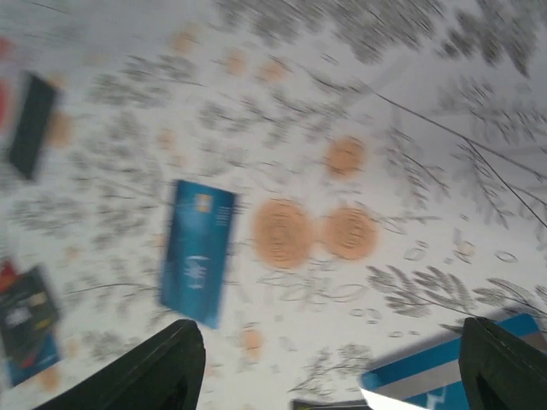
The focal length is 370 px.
> Using clock directions with 12 straight ahead, is the black card @ (26, 147) nearer 9 o'clock or 3 o'clock for someone in front of the camera facing it?
3 o'clock.
> If the gripper's lateral error is its position minus the black card @ (26, 147)'s, with rightward positive in the camera view, is that error positive or negative?
Positive.
